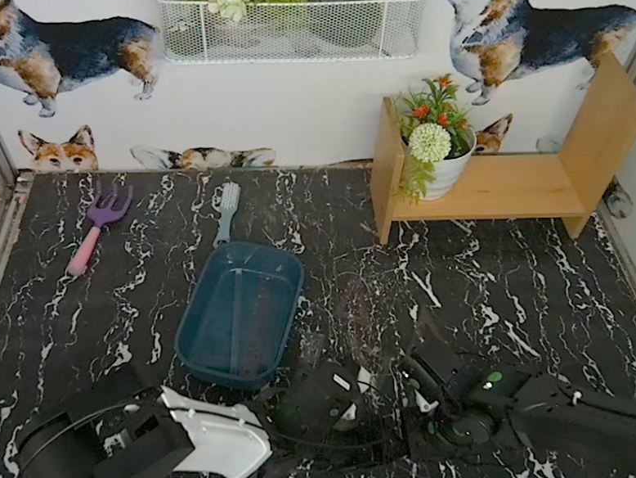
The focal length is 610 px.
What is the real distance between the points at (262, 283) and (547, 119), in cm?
65.1
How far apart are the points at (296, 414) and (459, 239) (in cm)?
55.9
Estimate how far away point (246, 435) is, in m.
0.623
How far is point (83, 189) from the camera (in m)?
1.216
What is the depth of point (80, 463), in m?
0.479
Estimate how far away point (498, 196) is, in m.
1.098
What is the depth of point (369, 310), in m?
1.034
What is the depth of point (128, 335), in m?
1.007
